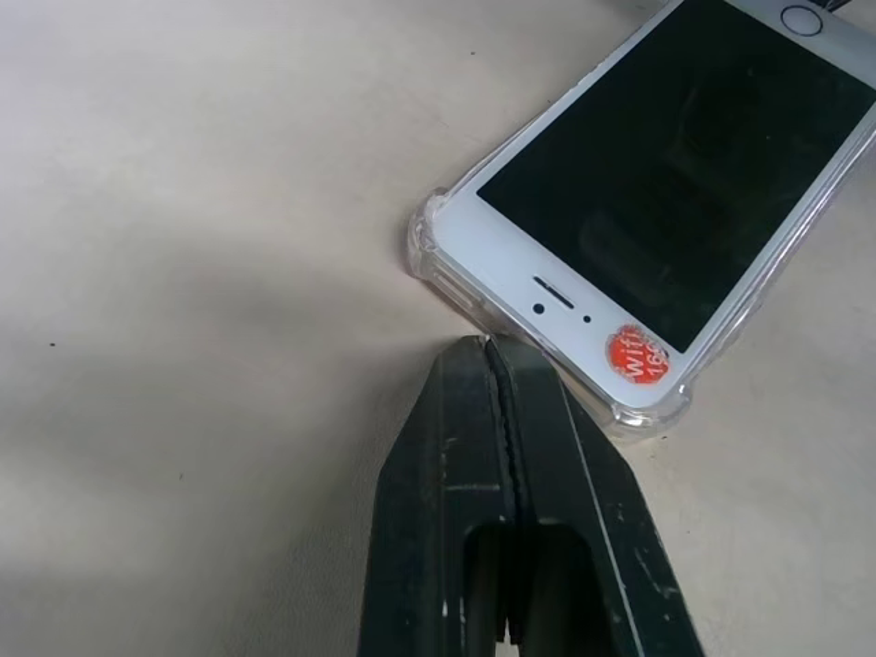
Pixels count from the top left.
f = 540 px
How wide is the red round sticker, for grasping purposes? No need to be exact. 11 mm
